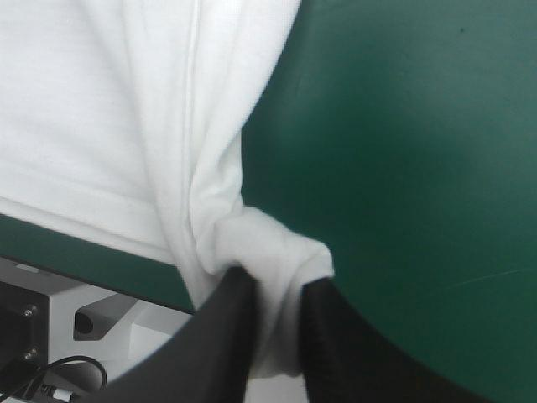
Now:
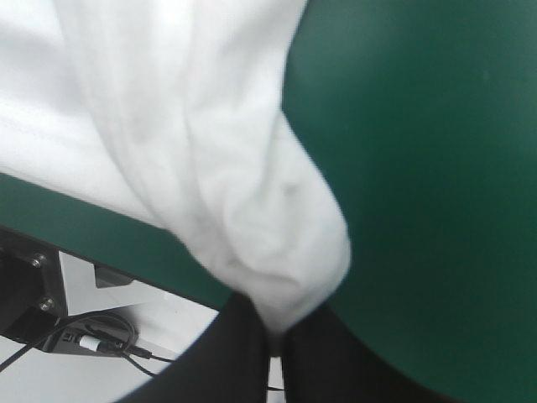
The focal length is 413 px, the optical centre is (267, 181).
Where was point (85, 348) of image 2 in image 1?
[58, 399]
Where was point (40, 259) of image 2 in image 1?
[32, 310]
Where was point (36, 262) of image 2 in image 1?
[29, 312]
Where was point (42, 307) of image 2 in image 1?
[26, 356]
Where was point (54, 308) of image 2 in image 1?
[36, 357]
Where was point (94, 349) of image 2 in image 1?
[66, 400]
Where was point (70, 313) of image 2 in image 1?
[49, 361]
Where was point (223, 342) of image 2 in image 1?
on the gripper
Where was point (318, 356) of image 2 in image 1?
on the gripper
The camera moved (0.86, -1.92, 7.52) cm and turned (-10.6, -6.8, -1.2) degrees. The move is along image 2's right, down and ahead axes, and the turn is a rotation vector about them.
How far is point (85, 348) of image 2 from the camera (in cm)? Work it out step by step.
Match in image 1: (58, 399)
Lens distortion: small
Corrected for the turn = (58, 399) rotated by (10.6, 6.8, 1.2) degrees = (125, 298)
Disparity in y = 298 − 348 = -50 px
Pixels from centre = 298 − 181 = 117 px
Depth = (focal length × move down − pixels from centre × move ahead) ÷ disparity = (413 × (-1.92) − 117 × 7.52) ÷ (-50) = (-792.96 − 879.84) ÷ (-50) = -1672.8 ÷ (-50) = 33.5 cm
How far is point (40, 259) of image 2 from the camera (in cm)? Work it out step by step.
Match in image 1: (32, 310)
Lens distortion: small
Corrected for the turn = (32, 310) rotated by (10.6, 6.8, 1.2) degrees = (99, 221)
Disparity in x = 99 − 40 = 59 px
Pixels from centre = 99 − 267 = -168 px
Depth = (focal length × move right − pixels from centre × move ahead) ÷ disparity = (413 × 0.86 − (-168) × 7.52) ÷ 59 = (355.18 − (-1263.36)) ÷ 59 = 1618.54 ÷ 59 = 27.4 cm
